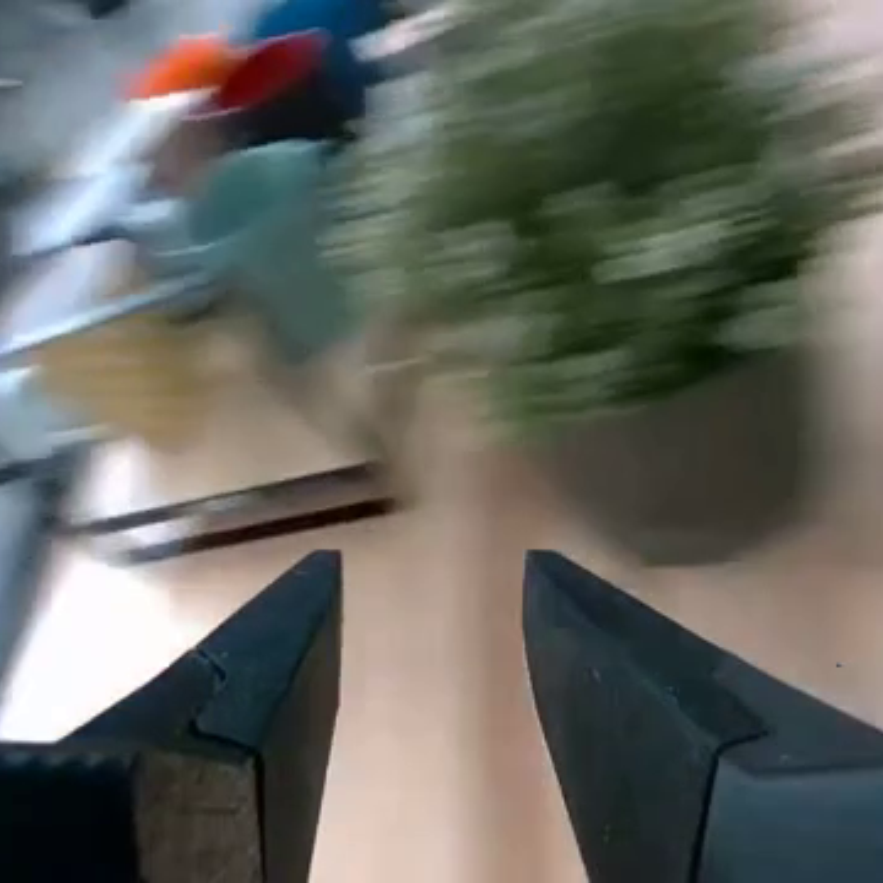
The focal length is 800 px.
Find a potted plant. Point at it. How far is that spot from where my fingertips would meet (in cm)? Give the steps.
Where the fingertips would meet: at (444, 588), depth ≈ 11.0 cm
Potted plant: at (597, 212), depth ≈ 21.4 cm
Ahead = object depth − fingertip depth = 21.4 − 11.0 = 10.4 cm
Right of the fingertips ≈ 5.1 cm
Down from the fingertips ≈ -8.3 cm
Straight-line distance = √(ahead² + right² + down²) = √(10.4² + 5.1² + (-8.3)²) = 14.2 cm
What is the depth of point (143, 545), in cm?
50.4
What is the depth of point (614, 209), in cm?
21.4
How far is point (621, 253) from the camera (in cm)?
21.1
